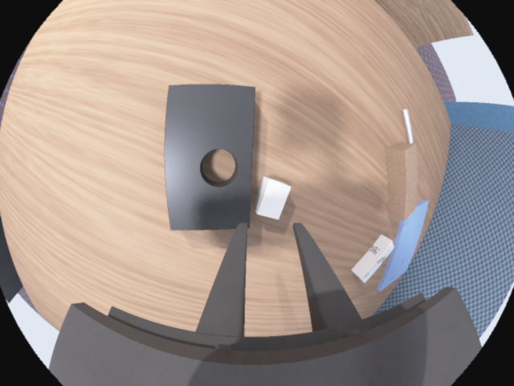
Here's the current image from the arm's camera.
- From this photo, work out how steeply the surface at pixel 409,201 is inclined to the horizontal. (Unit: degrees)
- roughly 1 deg
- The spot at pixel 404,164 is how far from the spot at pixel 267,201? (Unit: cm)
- roughly 18.5 centimetres
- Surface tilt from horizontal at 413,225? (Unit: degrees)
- roughly 0 deg
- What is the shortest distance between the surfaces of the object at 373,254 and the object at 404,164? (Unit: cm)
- roughly 3.5 centimetres
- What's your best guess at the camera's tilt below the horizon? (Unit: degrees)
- roughly 70 deg
